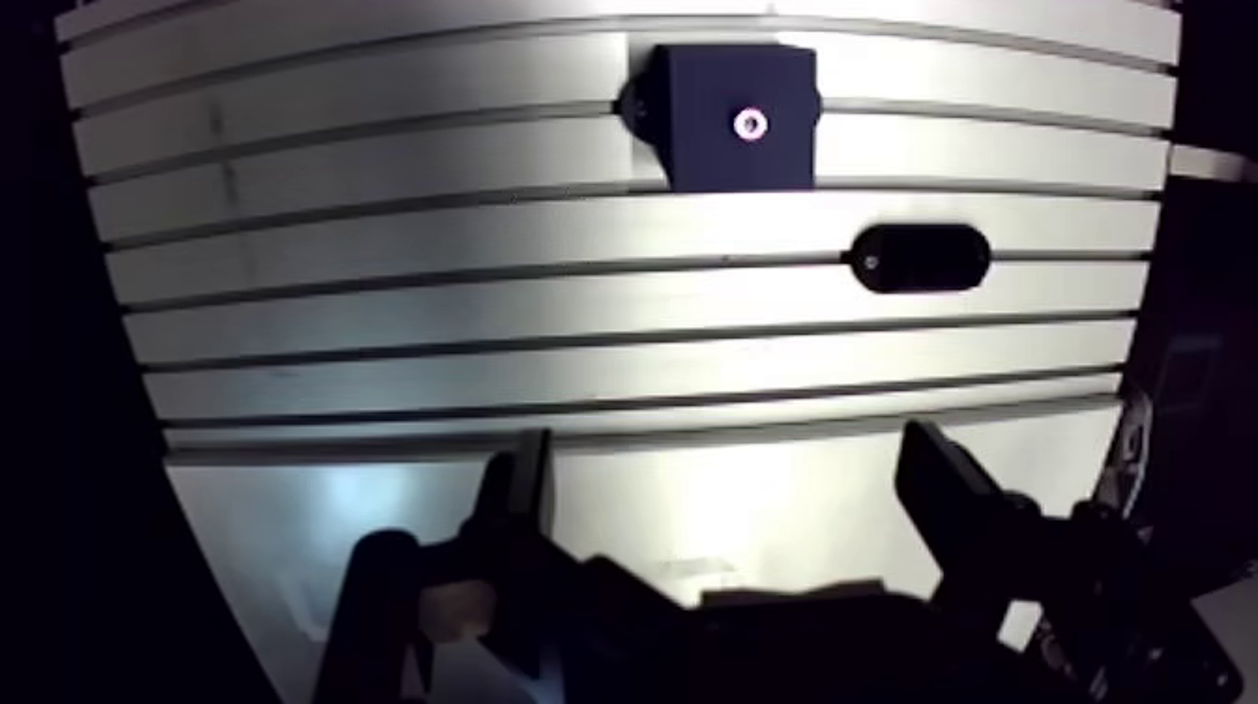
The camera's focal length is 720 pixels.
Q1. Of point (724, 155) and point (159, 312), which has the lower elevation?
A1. Point (159, 312) is lower.

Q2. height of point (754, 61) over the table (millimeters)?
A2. Its height is 72 millimetres.

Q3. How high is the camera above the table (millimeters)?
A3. It's 423 millimetres up.

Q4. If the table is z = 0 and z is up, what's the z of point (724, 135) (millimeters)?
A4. Its height is 71 millimetres.

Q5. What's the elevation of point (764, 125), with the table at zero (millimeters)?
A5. It's 78 millimetres up.

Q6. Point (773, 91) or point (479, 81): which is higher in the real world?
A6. It's point (773, 91).

